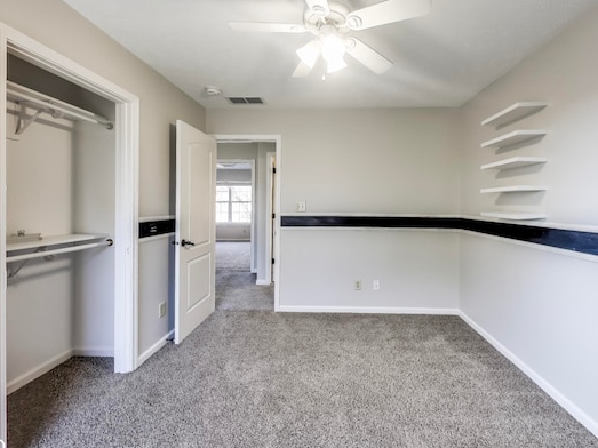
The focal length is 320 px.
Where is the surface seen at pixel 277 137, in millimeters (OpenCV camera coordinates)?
(-228, -956, 3535)

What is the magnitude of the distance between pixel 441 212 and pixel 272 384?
2469 mm

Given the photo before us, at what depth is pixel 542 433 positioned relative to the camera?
5.18 feet

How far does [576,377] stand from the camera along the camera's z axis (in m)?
1.70

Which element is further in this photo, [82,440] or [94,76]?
[94,76]

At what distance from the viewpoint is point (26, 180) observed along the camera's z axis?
2.27 meters

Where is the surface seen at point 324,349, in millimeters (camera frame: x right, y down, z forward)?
(220, 1056, 2642)

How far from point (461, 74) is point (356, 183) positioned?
1422 mm

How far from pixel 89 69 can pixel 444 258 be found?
11.3ft

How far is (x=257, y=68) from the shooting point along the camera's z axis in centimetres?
253

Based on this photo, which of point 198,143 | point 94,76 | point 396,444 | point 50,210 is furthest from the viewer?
point 198,143

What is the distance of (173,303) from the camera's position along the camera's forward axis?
2998 mm

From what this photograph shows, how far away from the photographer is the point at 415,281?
3.41 m

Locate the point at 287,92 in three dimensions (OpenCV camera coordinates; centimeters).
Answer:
(-10, -125, 301)

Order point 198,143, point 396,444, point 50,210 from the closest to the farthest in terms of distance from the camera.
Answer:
point 396,444 → point 50,210 → point 198,143

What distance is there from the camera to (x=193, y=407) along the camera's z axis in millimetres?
1923

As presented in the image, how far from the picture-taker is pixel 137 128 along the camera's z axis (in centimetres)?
241

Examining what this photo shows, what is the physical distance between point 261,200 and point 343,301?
7.42 ft

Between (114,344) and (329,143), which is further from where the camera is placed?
(329,143)

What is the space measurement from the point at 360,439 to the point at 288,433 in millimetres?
380

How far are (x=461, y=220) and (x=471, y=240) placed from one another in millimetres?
275

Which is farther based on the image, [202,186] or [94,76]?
[202,186]

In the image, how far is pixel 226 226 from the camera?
10582 mm
